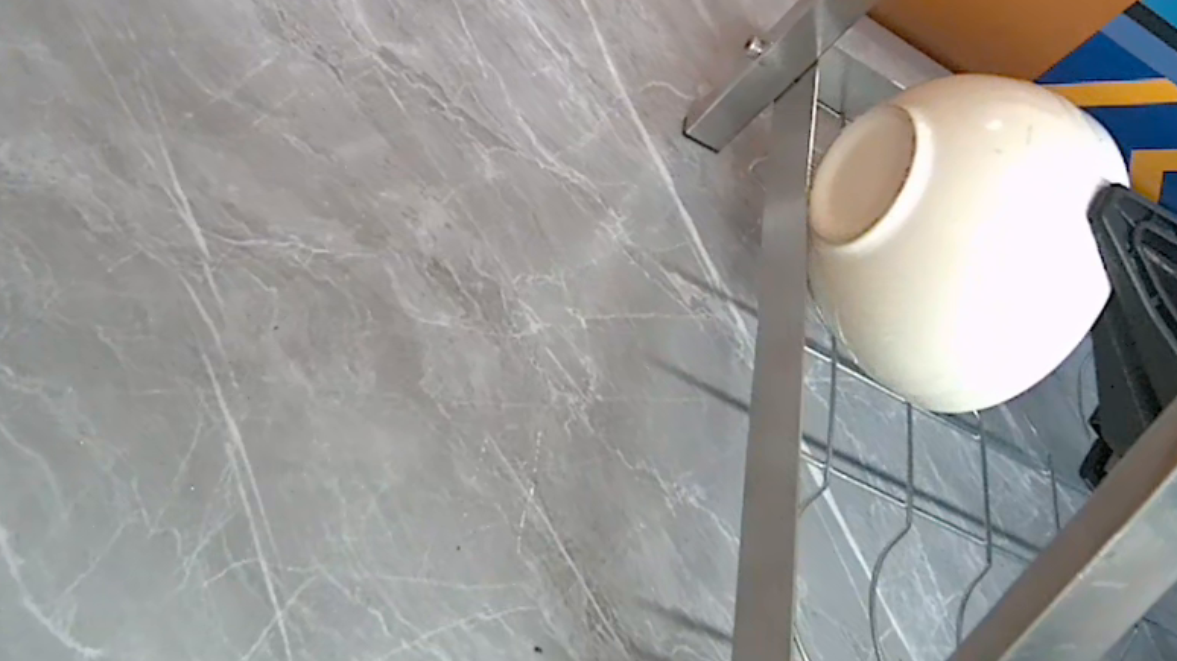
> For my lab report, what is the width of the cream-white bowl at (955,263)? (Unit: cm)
9.6 centimeters
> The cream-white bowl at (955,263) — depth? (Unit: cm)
33.2 centimeters
